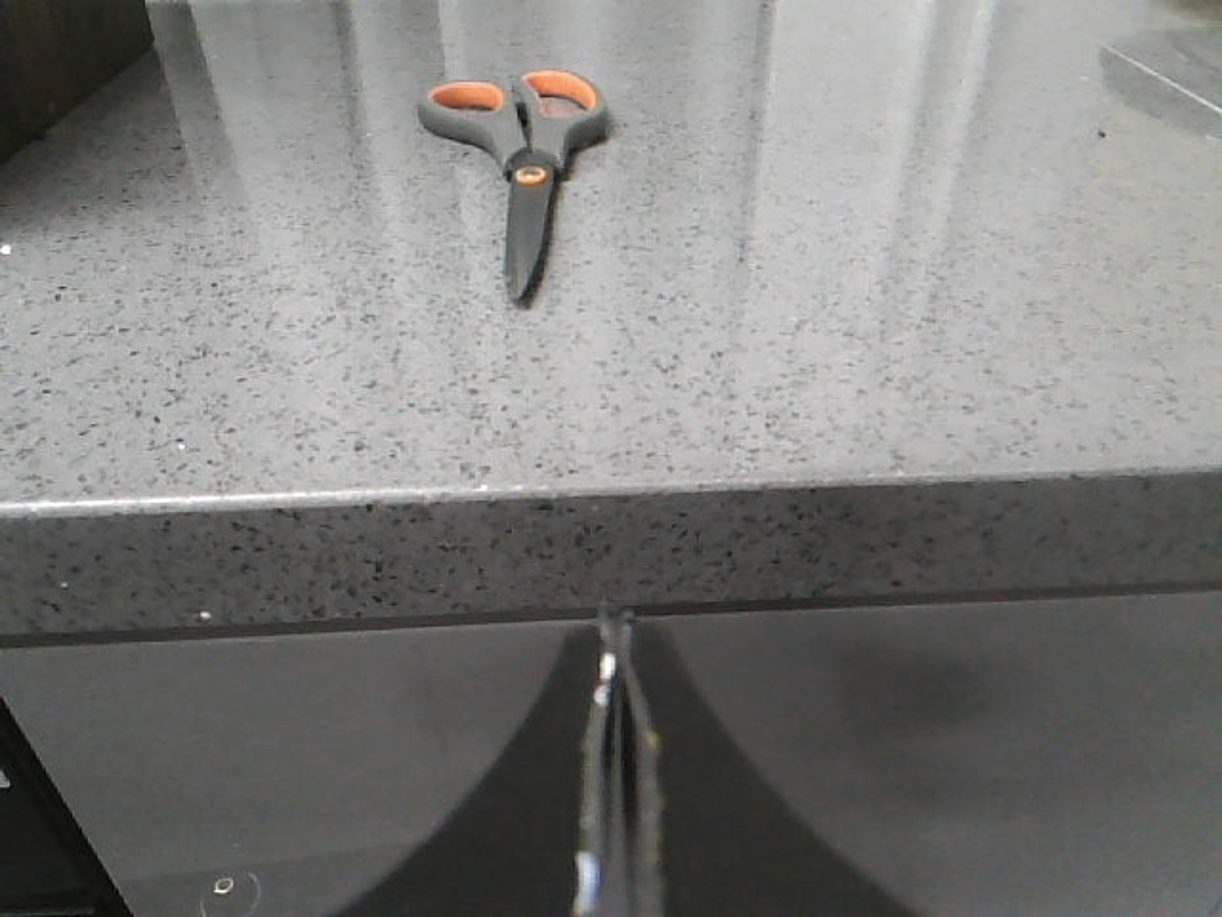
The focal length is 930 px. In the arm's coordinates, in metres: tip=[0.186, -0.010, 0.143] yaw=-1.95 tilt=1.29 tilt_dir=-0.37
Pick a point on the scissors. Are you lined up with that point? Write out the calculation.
Scissors: pixel (548, 113)
Where the gripper would land if it went straight down: (634, 860)
Gap right in the picture ≈ -0.025 m
Gap up in the picture ≈ 0.331 m
Picture right, in the arm's axes = (cos(yaw), sin(yaw)) = (cos(-1.95), sin(-1.95)) = (-0.370, -0.929)
Picture up, in the arm's axes = (-sin(yaw), cos(yaw)) = (0.929, -0.370)
Move = gap right * picture right + gap up * picture up = -0.025 * (-0.370, -0.929) + 0.331 * (0.929, -0.370) = (0.317, -0.099) m
Target = tip + move = (0.186, -0.010) + (0.317, -0.099) = (0.503, -0.109) m
Distance to move = sqrt(0.317^2 + (-0.099)^2) = 0.332 m
Lined up (within 0.02 m)? 0.332 >= 0.02, so no
